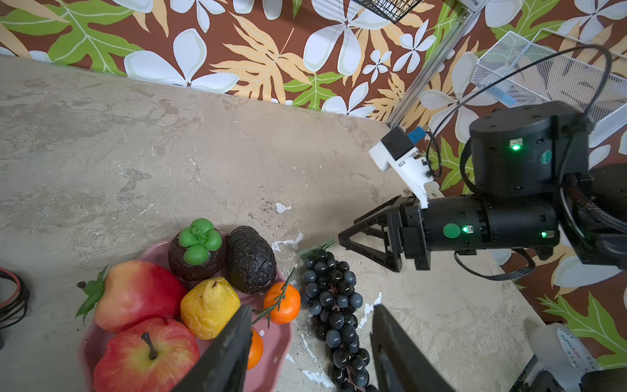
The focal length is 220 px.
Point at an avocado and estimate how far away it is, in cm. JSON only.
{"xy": [251, 263], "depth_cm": 24.8}
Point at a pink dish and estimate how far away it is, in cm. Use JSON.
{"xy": [262, 376], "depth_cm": 23.5}
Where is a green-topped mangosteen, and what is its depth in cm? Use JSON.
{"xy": [197, 252], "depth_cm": 22.9}
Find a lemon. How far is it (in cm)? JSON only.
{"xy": [210, 304], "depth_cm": 21.1}
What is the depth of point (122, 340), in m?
0.164
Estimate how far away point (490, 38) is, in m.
0.625
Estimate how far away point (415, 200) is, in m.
0.257
